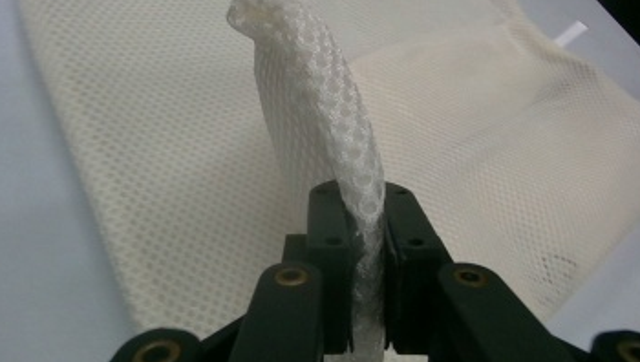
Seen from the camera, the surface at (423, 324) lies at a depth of 0.080 m.
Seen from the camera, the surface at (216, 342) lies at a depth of 0.065 m.
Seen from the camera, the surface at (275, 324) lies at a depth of 0.060 m.
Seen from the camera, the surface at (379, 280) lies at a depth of 0.091 m.
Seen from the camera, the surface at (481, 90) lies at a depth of 0.302 m.
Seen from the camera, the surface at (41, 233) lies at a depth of 0.154 m.
